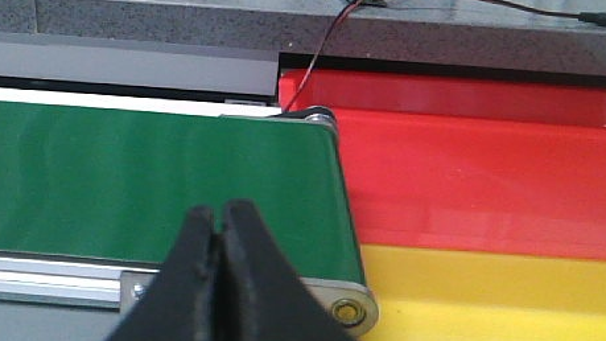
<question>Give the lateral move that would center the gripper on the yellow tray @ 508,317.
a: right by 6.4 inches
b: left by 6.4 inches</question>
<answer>a</answer>
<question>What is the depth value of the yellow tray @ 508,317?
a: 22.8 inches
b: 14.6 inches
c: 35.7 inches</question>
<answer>b</answer>
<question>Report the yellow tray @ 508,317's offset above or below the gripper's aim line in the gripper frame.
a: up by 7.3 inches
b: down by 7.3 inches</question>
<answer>b</answer>
